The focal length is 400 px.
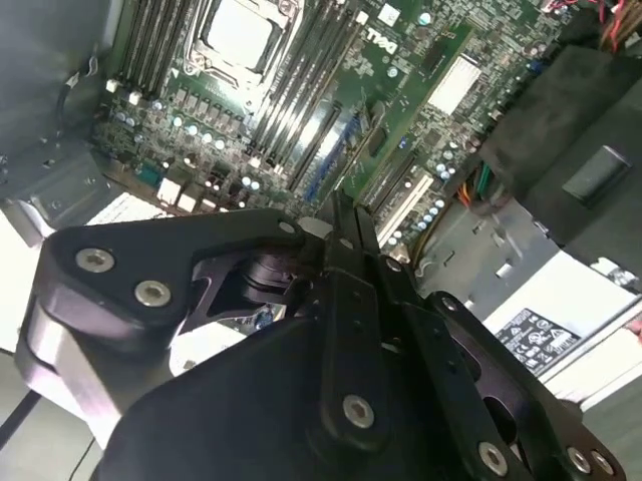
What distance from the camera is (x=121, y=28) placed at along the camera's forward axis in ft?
1.053

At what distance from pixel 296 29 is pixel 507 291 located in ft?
0.822

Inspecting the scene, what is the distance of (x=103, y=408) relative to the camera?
0.067 meters

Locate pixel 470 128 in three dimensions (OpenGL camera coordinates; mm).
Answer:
(131, 94, -344)

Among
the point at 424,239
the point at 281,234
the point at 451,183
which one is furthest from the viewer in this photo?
the point at 424,239

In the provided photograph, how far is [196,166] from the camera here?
0.379 m

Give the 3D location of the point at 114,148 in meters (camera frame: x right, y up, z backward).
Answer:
(-0.195, 0.085, -0.377)

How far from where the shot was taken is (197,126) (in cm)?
35.6

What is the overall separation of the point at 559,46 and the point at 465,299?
0.207 metres

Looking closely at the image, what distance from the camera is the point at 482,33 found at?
305 mm

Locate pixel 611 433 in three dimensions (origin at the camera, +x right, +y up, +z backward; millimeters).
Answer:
(423, -284, -570)

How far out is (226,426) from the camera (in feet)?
0.198

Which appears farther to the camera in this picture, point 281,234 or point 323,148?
point 323,148

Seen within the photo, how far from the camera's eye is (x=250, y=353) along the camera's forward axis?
75 millimetres

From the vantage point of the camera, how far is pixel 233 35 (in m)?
0.312

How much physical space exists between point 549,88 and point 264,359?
0.970 feet

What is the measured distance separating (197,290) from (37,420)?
6.674ft

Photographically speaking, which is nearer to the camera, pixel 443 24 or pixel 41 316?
pixel 41 316

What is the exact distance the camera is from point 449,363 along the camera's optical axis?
3.45 inches

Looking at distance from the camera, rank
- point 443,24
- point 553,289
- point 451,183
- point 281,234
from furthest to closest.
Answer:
point 451,183, point 443,24, point 553,289, point 281,234

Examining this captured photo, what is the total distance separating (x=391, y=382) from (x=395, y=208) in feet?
1.001

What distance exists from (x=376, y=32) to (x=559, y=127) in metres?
0.154

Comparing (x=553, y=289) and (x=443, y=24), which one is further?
(x=443, y=24)
